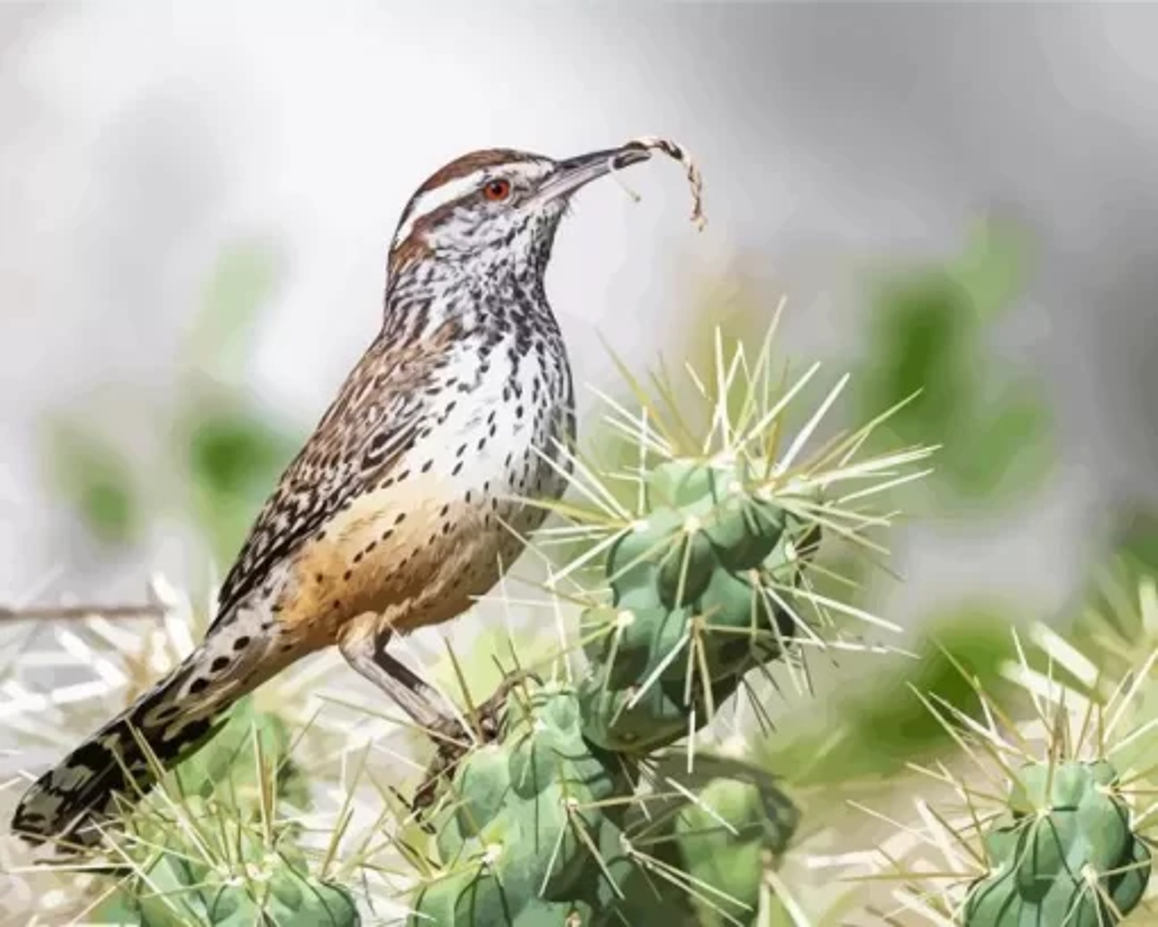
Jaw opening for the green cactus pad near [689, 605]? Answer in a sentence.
The width across the green cactus pad near [689, 605] works out to 0.033 meters.
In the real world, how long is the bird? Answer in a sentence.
From one end to the other, the bird is roughly 0.184 meters.
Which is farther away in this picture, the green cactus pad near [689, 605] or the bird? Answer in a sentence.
Of the green cactus pad near [689, 605] and the bird, the one farther from the camera is the bird.
